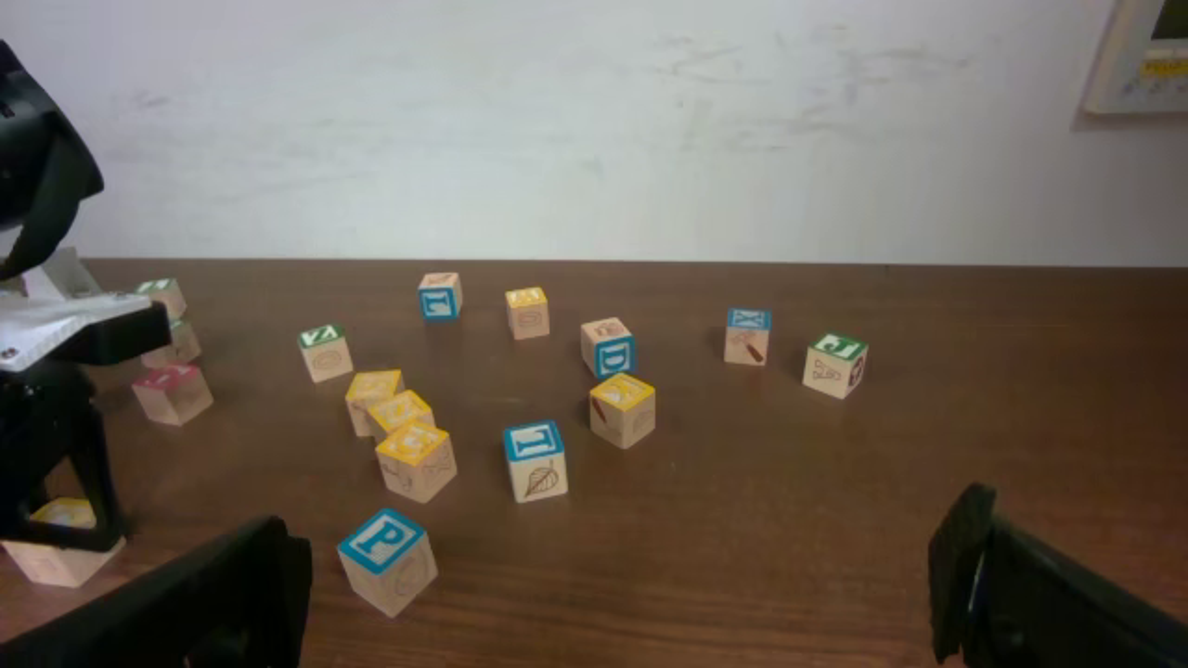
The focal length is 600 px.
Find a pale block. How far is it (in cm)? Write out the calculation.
Pixel: (385, 553)
Opposite edges: (356, 592), (421, 528)
Size in the image = √((421 - 356)² + (592 - 528)²) = 91 px
Physical size ≈ 4.1 cm
Depth = focal length · physical size / size in the image = 600 · 4.1 / 91 = 27.0 cm
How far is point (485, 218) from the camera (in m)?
0.626
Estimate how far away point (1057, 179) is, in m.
0.532
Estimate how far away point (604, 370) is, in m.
0.434
